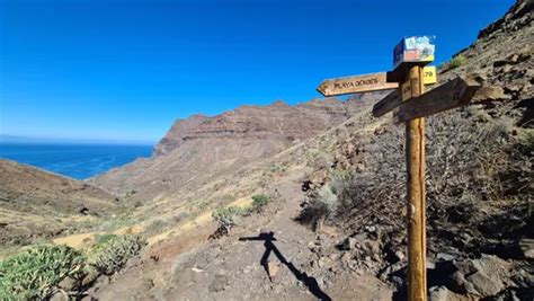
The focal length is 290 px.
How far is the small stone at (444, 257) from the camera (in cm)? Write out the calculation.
Opposite edges: (435, 256), (454, 257)
True span ≈ 25.1 cm
Span in the image = √((454 − 435)² + (257 − 256)²) = 19 px
Distance = focal length × true span ÷ span in the image = 290 × 25.1 ÷ 19 = 383.1 cm
